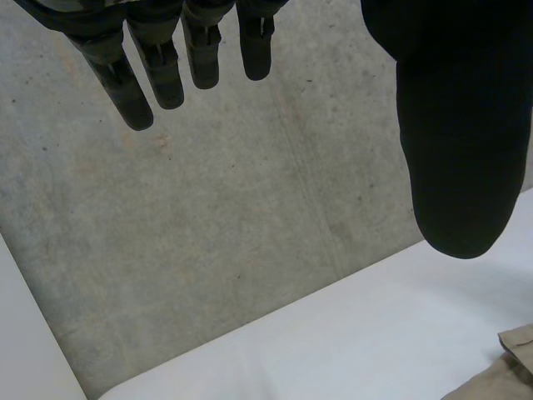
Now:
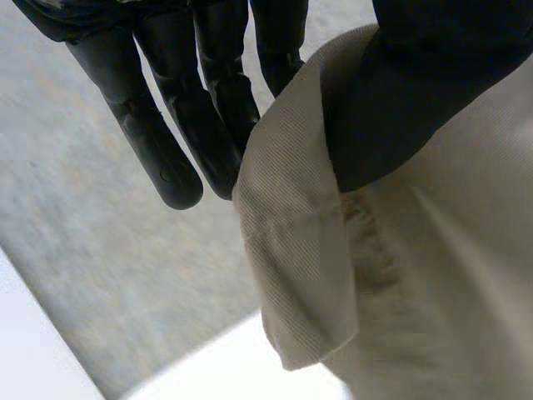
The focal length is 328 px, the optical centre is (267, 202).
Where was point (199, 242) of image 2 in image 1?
[202, 249]
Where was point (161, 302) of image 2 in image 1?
[155, 303]
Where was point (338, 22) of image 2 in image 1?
[365, 60]
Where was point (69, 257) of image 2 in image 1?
[68, 248]
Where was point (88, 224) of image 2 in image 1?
[93, 217]
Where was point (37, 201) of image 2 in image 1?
[43, 186]
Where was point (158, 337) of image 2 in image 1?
[147, 337]
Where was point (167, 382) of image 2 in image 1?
[153, 384]
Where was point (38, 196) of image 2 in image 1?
[45, 181]
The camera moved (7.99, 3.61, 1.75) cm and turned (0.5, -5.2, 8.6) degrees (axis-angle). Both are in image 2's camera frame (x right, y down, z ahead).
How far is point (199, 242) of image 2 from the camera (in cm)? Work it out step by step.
In image 1: (202, 249)
Lens distortion: small
With the camera's turn undone = (202, 249) rotated by (-0.5, 5.2, -8.6) degrees = (240, 258)
Disparity in x = 240 - 199 = 41 px
Pixels from centre = 240 - 267 = -27 px
Depth = (focal length * move right - pixels from centre * move ahead) / disparity = (328 * 7.99 - (-27) * 1.75) / 41 = (2620.72 - (-47.25)) / 41 = 2667.97 / 41 = 65.1 cm
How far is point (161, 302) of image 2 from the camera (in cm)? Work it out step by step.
In image 1: (155, 303)
Lens distortion: small
With the camera's turn undone = (155, 303) rotated by (-0.5, 5.2, -8.6) degrees = (203, 317)
Disparity in x = 203 - 161 = 42 px
Pixels from centre = 203 - 267 = -64 px
Depth = (focal length * move right - pixels from centre * move ahead) / disparity = (328 * 7.99 - (-64) * 1.75) / 42 = (2620.72 - (-112)) / 42 = 2732.72 / 42 = 65.1 cm
